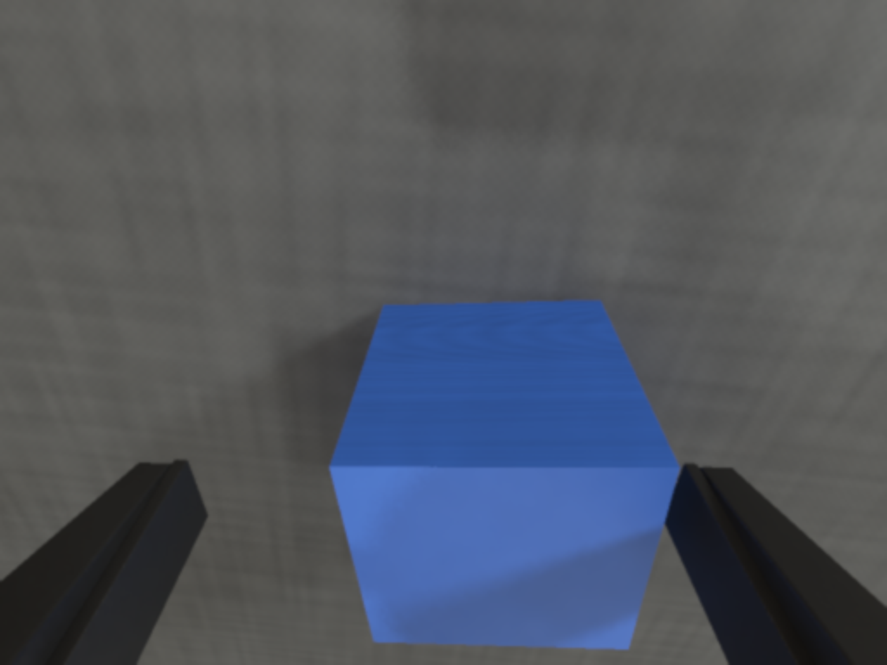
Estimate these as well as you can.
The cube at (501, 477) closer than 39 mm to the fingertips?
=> Yes
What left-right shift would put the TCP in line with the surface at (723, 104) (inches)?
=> 2.1 in right
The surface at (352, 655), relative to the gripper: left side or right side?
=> Left
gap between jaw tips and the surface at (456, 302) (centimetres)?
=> Around 4.6 cm
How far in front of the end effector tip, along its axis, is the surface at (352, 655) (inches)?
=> Around 1.8 in
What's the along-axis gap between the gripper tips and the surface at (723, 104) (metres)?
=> Around 0.040 m
